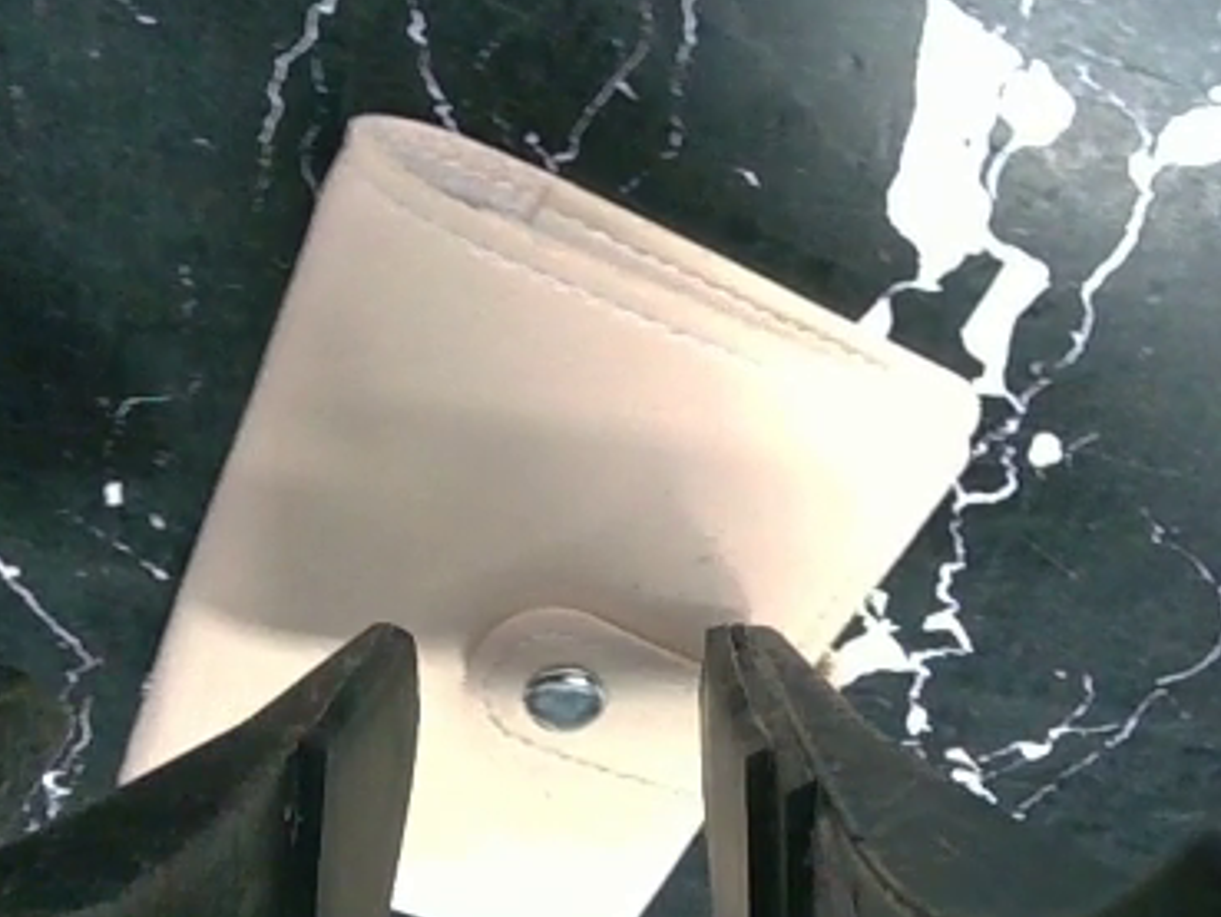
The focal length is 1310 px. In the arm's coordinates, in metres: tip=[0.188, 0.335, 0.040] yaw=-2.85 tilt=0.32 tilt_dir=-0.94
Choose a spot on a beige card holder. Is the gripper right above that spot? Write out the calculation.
Beige card holder: pixel (547, 441)
Where the gripper would land: (566, 604)
Offset right in the image ~ -0.002 m
Offset up in the image ~ 0.021 m
Image right, in the arm's axes = (cos(yaw), sin(yaw)) = (cos(-2.85), sin(-2.85)) = (-0.958, -0.287)
Image up, in the arm's axes = (-sin(yaw), cos(yaw)) = (0.287, -0.958)
Move = offset right * image right + offset up * image up = -0.002 * (-0.958, -0.287) + 0.021 * (0.287, -0.958) = (0.008, -0.020) m
Goal = tip + move = (0.188, 0.335) + (0.008, -0.020) = (0.196, 0.315) m
Length of the move = sqrt(0.008**2 + (-0.020)**2) = 0.022 m
Lined up (within 0.02 m)? 0.022 >= 0.02, so no
